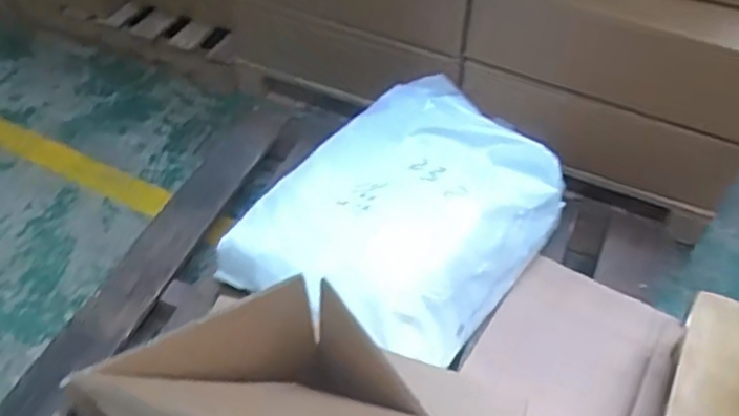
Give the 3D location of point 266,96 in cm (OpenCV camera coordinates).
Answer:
(-26.7, -28.9, 177.8)

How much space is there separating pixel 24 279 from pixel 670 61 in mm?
1365

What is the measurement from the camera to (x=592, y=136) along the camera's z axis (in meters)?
1.404

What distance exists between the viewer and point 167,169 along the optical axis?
1620 mm

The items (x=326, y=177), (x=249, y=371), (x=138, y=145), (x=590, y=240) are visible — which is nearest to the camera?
(x=249, y=371)

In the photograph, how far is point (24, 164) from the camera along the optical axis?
162.8 cm

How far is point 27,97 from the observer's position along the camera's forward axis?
178.7 cm

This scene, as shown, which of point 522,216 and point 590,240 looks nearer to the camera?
point 522,216

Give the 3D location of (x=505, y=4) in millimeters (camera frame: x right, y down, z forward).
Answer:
(269, -402, 1363)

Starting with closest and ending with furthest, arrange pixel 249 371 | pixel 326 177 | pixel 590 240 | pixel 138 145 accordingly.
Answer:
pixel 249 371 → pixel 326 177 → pixel 590 240 → pixel 138 145

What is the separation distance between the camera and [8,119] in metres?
1.755

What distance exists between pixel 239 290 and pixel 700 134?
35.72 inches

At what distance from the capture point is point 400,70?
60.68 inches

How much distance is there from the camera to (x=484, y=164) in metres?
1.240

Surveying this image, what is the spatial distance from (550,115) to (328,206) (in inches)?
20.90

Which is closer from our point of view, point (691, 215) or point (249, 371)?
point (249, 371)

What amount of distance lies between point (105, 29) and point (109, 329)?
3.118 feet

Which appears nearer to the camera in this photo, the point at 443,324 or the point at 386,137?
the point at 443,324

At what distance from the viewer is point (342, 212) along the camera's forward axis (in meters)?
1.199

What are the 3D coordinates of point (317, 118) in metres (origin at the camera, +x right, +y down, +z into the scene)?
(-0.133, -0.230, 1.766)

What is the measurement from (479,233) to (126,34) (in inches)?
47.26

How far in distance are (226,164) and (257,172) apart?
171 millimetres

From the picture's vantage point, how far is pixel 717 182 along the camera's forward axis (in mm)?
1362
